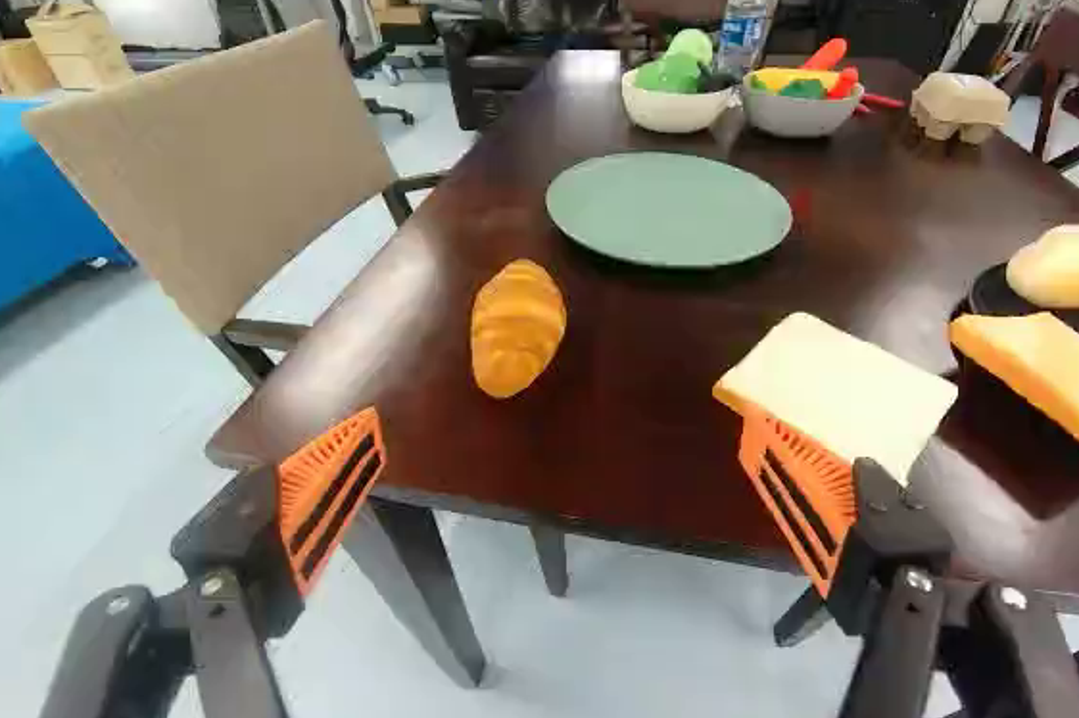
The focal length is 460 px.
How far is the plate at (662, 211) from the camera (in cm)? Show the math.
True span ~ 25.1 cm
Edges: (548, 211), (791, 211)
Span in pixels = 791 - 548 = 243 px
Depth = focal length * true span / span in pixels = 460 * 25.1 / 243 = 47.5 cm
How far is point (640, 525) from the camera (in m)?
0.241
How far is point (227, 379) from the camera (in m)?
1.325
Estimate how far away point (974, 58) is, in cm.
319.7
